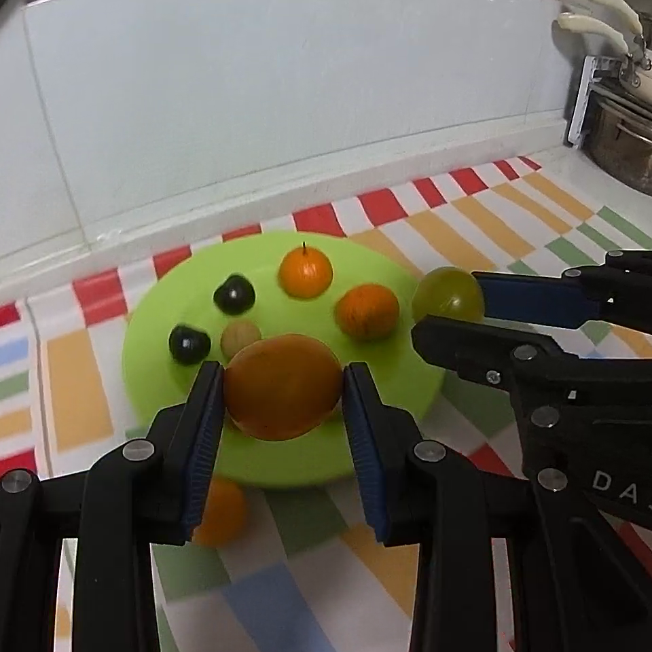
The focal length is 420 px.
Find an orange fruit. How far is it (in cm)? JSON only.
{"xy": [282, 384], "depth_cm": 10.5}
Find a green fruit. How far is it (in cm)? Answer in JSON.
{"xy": [448, 292], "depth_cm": 14.6}
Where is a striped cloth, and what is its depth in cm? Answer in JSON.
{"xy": [301, 604], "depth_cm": 15.8}
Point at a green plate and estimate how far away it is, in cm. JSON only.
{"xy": [316, 458], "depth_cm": 21.2}
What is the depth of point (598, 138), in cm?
50.0
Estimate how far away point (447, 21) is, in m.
0.36
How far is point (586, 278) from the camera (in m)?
0.12
